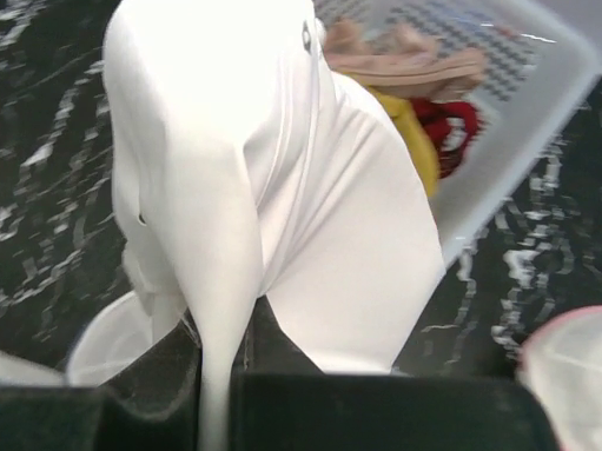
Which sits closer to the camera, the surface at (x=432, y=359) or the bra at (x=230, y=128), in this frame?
The bra at (x=230, y=128), it seems.
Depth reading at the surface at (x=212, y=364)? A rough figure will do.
9cm, roughly.
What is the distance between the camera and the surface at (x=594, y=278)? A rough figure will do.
Looks like 52cm.
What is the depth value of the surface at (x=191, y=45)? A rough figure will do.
Approximately 11cm.
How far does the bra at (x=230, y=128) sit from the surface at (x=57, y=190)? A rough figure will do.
43cm
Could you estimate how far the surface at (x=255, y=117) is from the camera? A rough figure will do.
It's 11cm away.
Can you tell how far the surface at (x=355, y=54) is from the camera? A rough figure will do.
The depth is 56cm.
